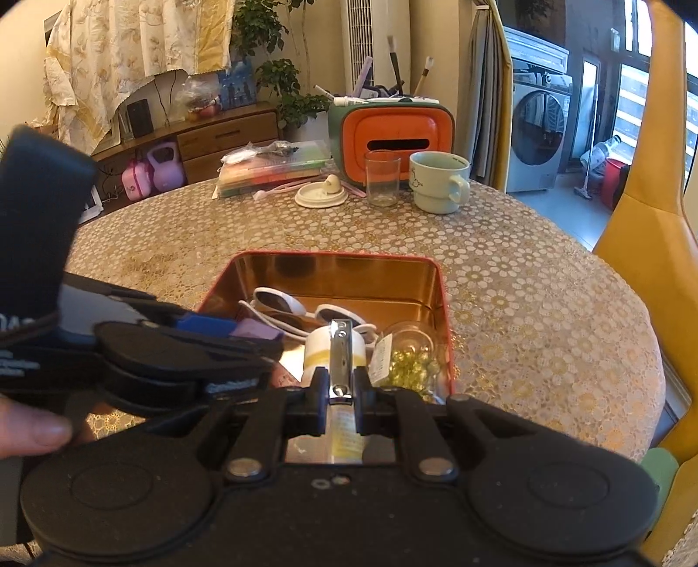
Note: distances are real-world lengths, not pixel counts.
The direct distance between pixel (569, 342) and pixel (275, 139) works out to one hundred fifty-six centimetres.
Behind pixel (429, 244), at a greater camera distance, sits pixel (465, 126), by eighty-eight centimetres.
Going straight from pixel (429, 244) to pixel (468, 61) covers one hundred thirty-one centimetres.
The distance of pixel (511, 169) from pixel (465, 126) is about forty-nine centimetres.
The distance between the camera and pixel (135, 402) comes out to nine centimetres.
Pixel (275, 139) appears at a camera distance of one hundred forty-six centimetres.
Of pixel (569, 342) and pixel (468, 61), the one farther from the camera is pixel (468, 61).
